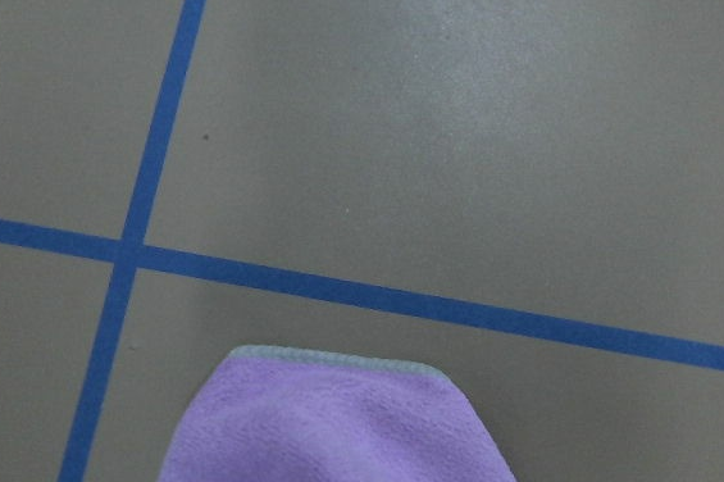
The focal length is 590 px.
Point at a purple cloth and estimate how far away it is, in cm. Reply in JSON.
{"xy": [297, 441], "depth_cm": 19.4}
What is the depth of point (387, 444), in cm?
22.1
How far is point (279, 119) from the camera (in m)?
0.266
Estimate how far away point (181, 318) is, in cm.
25.0
